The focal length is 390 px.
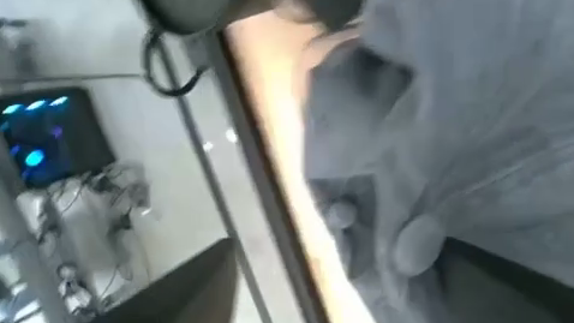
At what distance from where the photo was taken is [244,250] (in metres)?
1.727

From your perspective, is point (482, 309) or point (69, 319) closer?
point (482, 309)

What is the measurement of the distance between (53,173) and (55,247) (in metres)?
0.543

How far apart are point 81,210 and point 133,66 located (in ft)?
3.576

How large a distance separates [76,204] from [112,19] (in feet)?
3.859

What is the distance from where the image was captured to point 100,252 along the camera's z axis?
7.846 ft

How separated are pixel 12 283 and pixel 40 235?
1.753 feet

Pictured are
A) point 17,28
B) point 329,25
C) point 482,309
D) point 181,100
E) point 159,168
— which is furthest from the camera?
point 17,28

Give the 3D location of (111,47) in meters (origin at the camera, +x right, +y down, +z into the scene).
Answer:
(-0.809, -0.523, 1.827)

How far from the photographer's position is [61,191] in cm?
228.0

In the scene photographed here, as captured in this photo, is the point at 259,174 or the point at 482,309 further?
the point at 259,174

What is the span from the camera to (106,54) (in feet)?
6.147

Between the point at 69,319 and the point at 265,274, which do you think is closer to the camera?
the point at 265,274

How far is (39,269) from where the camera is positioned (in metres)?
2.135

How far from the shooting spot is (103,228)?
2.411 metres

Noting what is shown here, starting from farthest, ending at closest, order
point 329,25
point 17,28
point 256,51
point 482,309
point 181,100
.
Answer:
point 17,28, point 181,100, point 256,51, point 329,25, point 482,309

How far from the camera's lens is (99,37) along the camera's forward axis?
1.862 m

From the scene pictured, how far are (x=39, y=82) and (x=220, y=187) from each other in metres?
1.366

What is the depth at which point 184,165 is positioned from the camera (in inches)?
70.53

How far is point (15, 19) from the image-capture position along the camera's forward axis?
89.98 inches

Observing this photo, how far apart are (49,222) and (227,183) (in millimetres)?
1292

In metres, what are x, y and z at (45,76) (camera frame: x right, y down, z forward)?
(-1.391, -0.488, 2.276)

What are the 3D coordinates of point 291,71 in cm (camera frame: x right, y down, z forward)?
(0.4, -8.0, 35.1)
